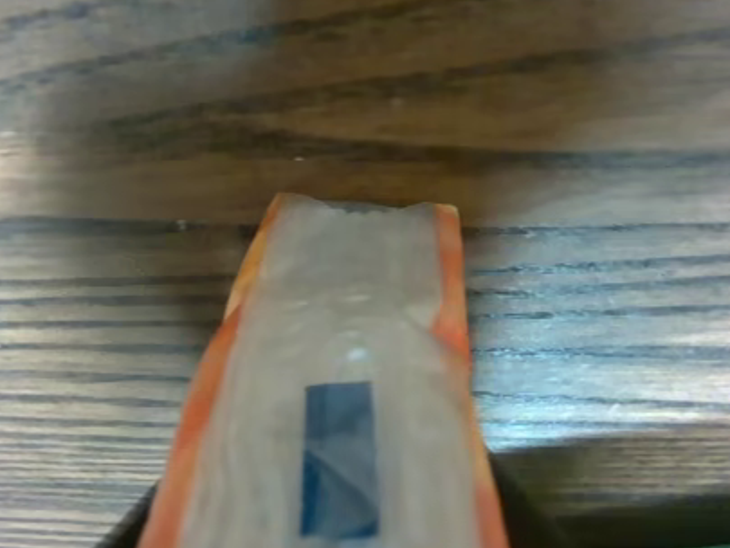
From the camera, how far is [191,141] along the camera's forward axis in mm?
72

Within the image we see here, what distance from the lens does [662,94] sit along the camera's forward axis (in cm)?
6.6

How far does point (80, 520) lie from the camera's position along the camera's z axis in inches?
4.82

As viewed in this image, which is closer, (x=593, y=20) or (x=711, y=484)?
(x=593, y=20)

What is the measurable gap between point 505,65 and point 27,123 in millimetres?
59

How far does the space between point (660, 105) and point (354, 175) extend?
0.117 ft

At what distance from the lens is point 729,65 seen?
64 mm

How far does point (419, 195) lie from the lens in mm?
75

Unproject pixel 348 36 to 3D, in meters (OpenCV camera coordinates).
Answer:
(-0.002, -0.026, 0.064)

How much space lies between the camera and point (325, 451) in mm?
55

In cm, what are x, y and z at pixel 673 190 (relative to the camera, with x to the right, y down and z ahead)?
(3.7, -1.0, 7.3)

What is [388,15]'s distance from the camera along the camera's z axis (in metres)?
0.062

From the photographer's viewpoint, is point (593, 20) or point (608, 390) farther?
point (608, 390)

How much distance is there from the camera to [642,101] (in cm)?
6.7

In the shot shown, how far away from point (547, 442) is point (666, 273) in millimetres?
36

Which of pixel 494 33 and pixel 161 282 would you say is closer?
pixel 494 33

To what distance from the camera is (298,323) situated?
61 millimetres

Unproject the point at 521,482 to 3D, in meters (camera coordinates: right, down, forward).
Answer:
(0.027, 0.037, 0.106)

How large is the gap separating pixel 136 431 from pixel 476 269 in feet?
0.223

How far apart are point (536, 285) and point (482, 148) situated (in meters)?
0.022

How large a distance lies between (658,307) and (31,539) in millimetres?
136
